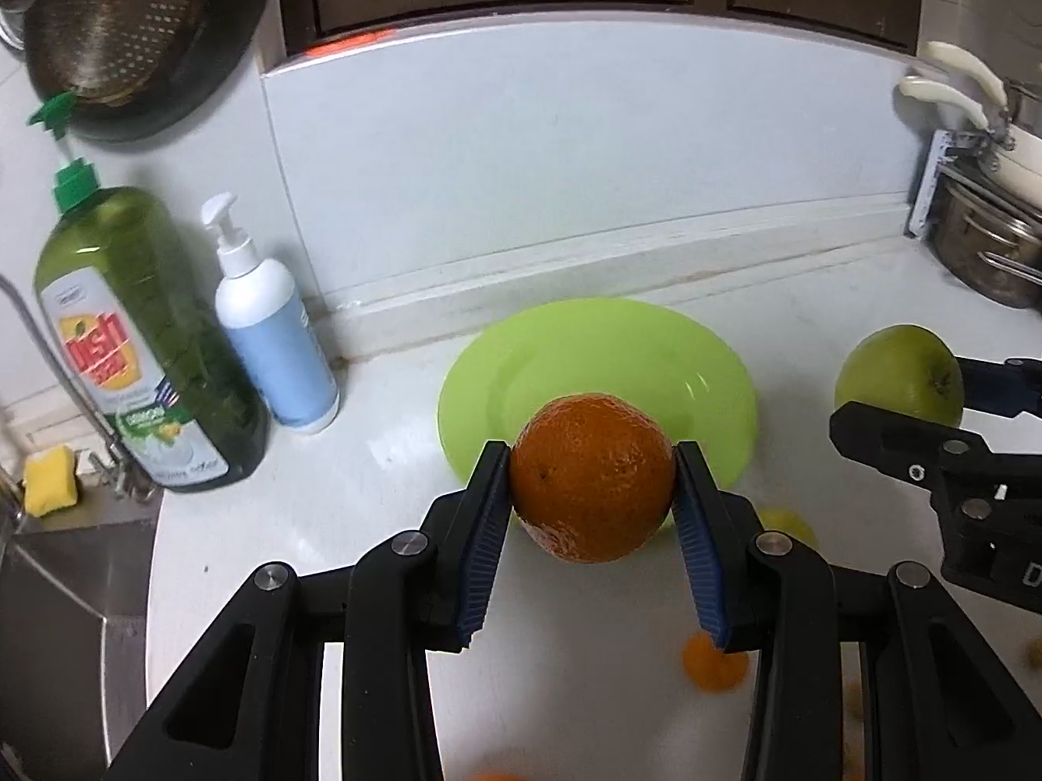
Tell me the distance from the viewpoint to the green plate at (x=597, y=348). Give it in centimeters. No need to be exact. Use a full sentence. The green plate at (x=597, y=348) sits 38 cm from the camera.
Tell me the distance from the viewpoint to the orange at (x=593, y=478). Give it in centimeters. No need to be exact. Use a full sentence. The orange at (x=593, y=478) sits 10 cm from the camera.
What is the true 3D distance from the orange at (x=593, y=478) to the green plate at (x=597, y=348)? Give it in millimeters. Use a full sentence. From the orange at (x=593, y=478) to the green plate at (x=597, y=348) it is 285 mm.
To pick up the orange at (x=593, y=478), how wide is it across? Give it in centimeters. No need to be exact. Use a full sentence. The real width of the orange at (x=593, y=478) is roughly 4 cm.
